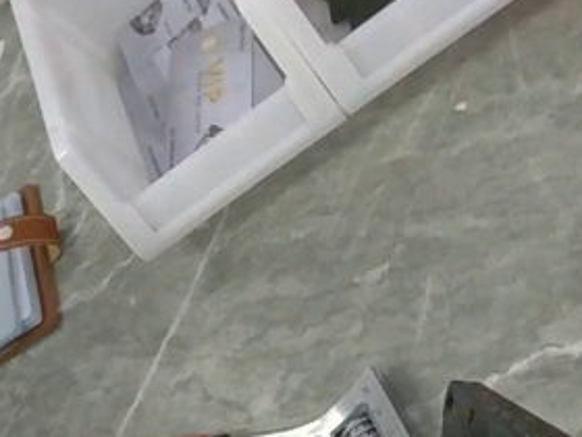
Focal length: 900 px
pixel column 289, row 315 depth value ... 0.421 meters
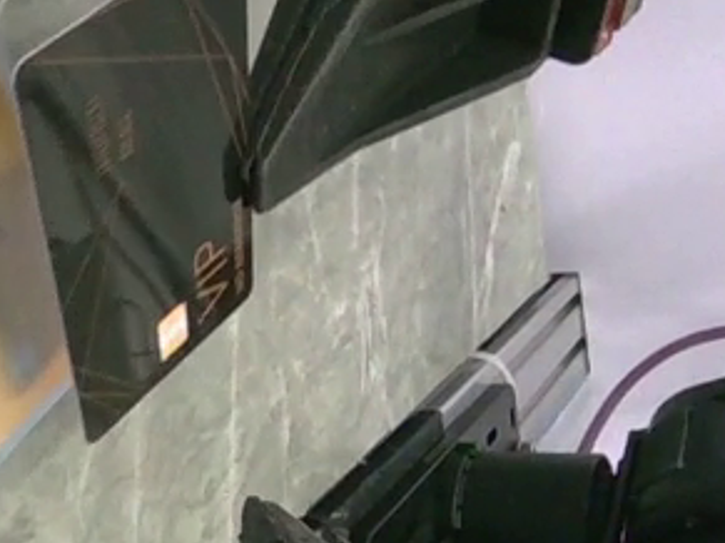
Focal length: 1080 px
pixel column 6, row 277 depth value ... 0.214 meters
